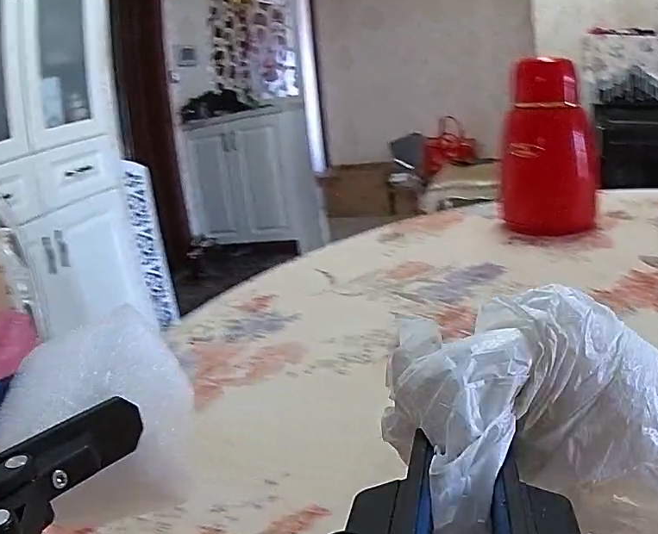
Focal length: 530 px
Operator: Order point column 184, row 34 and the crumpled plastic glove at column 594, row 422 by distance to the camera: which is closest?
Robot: For point column 184, row 34 versus the crumpled plastic glove at column 594, row 422, closer to the camera is the crumpled plastic glove at column 594, row 422.
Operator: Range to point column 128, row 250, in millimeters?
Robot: From where the picture was taken, point column 128, row 250 is about 2046 millimeters away.
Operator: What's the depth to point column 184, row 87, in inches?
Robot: From where the picture was taken, point column 184, row 87 is about 136.1 inches away.
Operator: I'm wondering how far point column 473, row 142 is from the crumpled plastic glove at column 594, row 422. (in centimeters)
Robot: Between the crumpled plastic glove at column 594, row 422 and point column 473, row 142, the distance is 405.6 centimeters.
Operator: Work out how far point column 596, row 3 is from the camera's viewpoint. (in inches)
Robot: From where the picture was taken, point column 596, row 3 is about 87.4 inches away.
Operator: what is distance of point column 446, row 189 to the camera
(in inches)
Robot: The distance between the lens and point column 446, row 189 is 112.2 inches.
